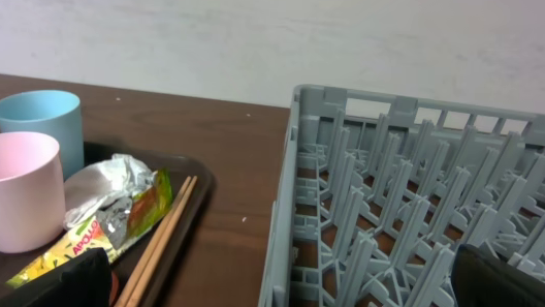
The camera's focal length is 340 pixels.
[request] How far does the spot at (x=314, y=238) lie from the point of view of this shot, in metres?
[reply] Approximately 0.323 m
[request] Length of the straight line joining the spot at (x=314, y=238) and the spot at (x=220, y=130), in metres?
[reply] Approximately 0.257 m
[request] Please determine whether the spot at (x=126, y=71) is closer to the camera than the spot at (x=220, y=130). True or false?
[reply] False
[request] Could you work out the distance between the spot at (x=126, y=71) and the spot at (x=148, y=227), in metres?
[reply] Approximately 0.390 m
[request] Now find how far the spot at (x=511, y=39) is from the spot at (x=323, y=272). (in metres)
[reply] Approximately 0.505 m
[request] The spot at (x=15, y=182) — depth, in metres?
[reply] Approximately 0.243 m
[request] I'm trying to figure out how much farther back the spot at (x=511, y=39) is than the spot at (x=323, y=272). Any idea, in metres?
[reply] Approximately 0.236 m
